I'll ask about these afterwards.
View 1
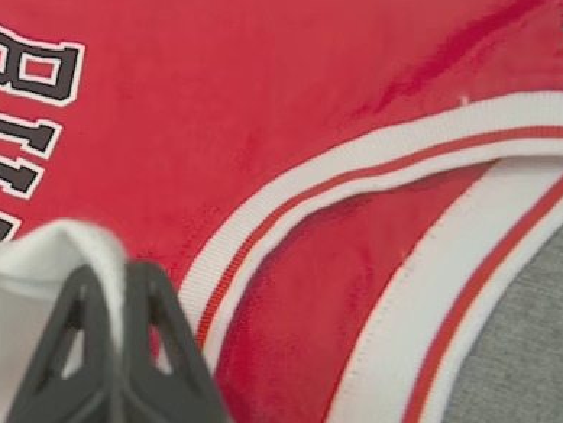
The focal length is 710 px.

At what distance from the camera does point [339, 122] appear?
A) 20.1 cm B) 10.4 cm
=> A)
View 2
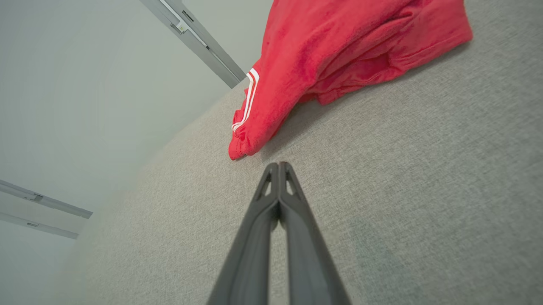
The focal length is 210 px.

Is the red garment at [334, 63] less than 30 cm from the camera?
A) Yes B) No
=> A)
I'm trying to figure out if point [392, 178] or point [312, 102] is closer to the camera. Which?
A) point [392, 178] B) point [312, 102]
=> A)
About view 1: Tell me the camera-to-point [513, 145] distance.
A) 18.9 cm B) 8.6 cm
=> A)
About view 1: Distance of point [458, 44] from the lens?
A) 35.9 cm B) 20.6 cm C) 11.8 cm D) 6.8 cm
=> B)
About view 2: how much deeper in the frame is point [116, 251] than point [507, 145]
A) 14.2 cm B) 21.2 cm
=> B)
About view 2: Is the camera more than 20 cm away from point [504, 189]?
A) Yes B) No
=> B)
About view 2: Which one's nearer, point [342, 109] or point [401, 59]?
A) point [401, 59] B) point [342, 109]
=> A)
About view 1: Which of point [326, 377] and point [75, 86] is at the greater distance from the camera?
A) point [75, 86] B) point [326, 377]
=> A)
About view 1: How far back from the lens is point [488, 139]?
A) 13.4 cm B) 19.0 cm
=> B)
